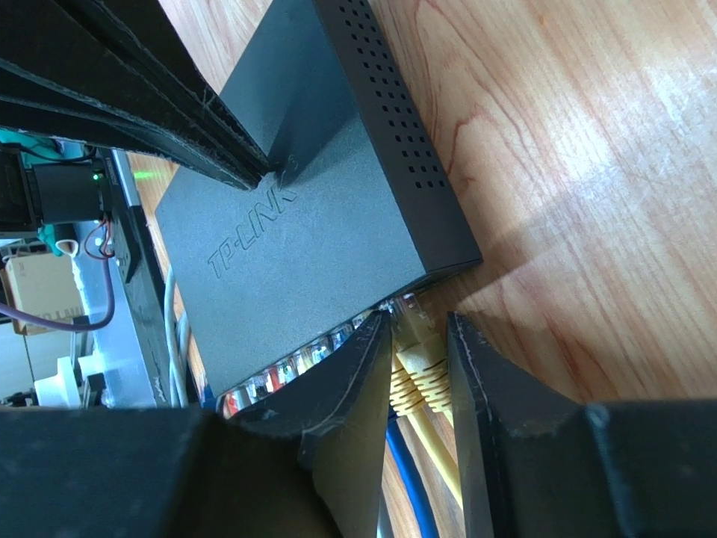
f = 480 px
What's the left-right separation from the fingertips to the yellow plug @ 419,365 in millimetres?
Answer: Left 1 millimetre
